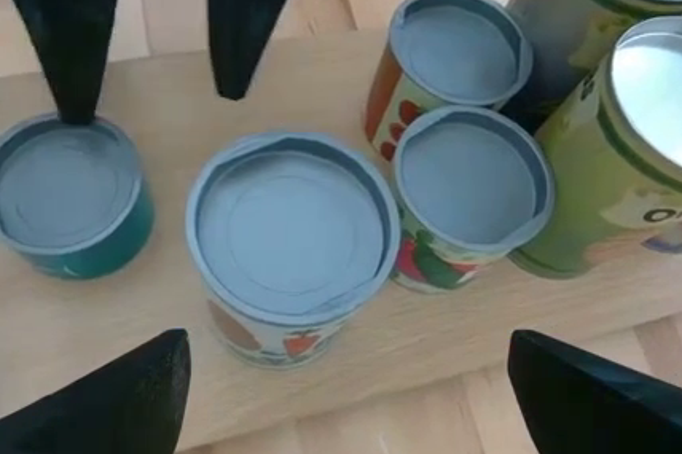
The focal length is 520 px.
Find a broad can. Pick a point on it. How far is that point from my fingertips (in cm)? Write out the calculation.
Where the fingertips would meet: at (358, 348), depth ≈ 10.9 cm
Broad can: at (286, 242), depth ≈ 15.6 cm
Forward = object depth - fingertip depth = 15.6 - 10.9 = 4.7 cm
Right of the fingertips ≈ -1.7 cm
Down from the fingertips ≈ -2.4 cm
Straight-line distance = √(forward² + right² + down²) = √(4.7² + (-1.7)² + (-2.4)²) = 5.5 cm
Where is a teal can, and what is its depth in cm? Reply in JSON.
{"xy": [64, 196], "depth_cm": 20.4}
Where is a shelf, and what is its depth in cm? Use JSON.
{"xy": [329, 367], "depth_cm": 22.0}
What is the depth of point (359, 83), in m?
0.279
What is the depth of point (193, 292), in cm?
22.5
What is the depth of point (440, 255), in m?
0.200
